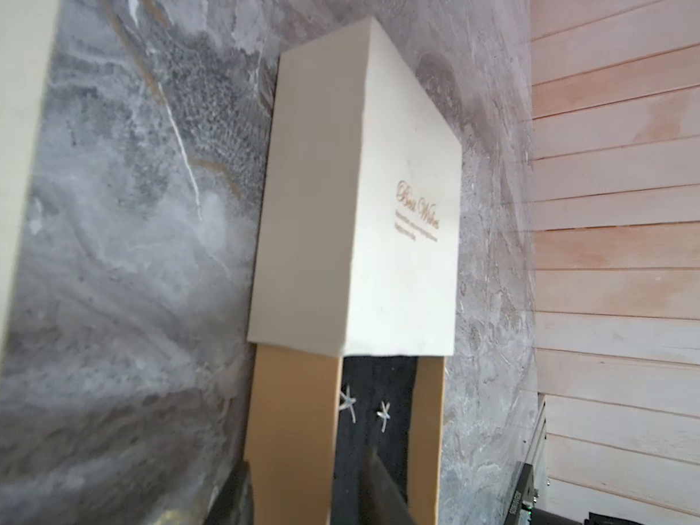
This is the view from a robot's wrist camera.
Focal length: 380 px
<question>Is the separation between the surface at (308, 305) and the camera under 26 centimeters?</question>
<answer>Yep</answer>
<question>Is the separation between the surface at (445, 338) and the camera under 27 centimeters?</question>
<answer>Yep</answer>
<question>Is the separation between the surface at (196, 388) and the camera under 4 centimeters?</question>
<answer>Nope</answer>
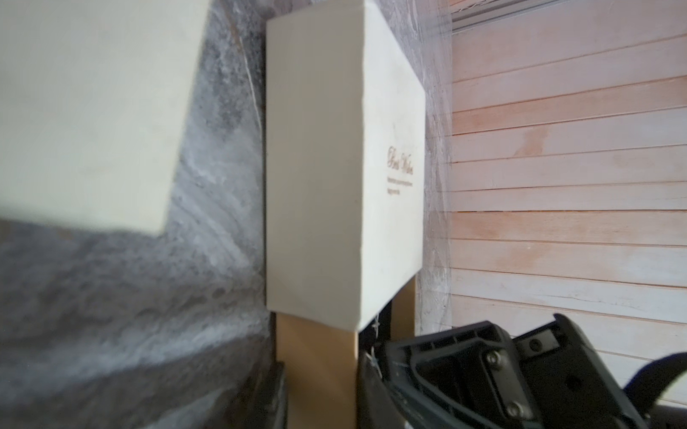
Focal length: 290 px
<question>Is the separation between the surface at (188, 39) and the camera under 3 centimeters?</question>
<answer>Nope</answer>
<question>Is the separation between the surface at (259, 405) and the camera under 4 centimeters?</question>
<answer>Nope</answer>
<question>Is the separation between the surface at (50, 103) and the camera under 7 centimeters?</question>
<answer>Yep</answer>
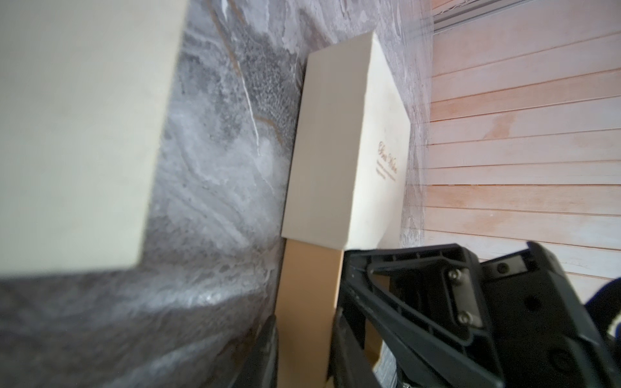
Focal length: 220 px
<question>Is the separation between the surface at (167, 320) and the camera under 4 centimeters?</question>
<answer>Nope</answer>
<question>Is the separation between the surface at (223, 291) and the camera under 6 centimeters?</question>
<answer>Nope</answer>
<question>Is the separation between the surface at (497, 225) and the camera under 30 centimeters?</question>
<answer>Nope</answer>
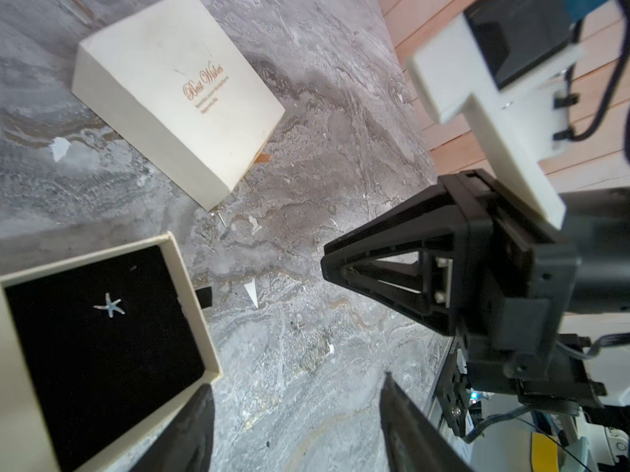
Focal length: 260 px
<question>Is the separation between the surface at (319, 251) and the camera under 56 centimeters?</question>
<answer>Yep</answer>
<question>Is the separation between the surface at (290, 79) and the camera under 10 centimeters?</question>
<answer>Nope</answer>
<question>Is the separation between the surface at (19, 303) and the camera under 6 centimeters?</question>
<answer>Nope</answer>
